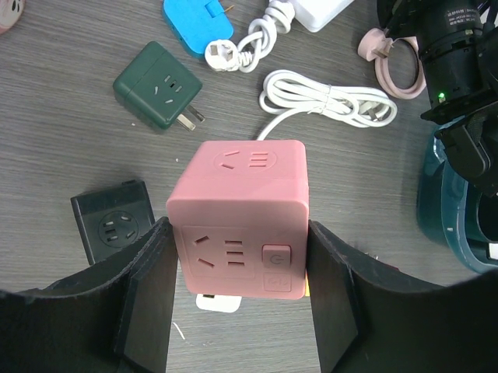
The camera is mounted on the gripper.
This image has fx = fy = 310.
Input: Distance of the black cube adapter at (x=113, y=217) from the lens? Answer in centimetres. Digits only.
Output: 25.1
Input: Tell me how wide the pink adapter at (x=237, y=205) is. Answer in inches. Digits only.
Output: 2.2
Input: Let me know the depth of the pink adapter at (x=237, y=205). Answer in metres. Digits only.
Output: 0.121
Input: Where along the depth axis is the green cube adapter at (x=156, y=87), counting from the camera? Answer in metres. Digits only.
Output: 0.261
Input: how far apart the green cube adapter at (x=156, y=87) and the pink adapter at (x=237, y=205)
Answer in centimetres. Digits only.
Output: 18.4
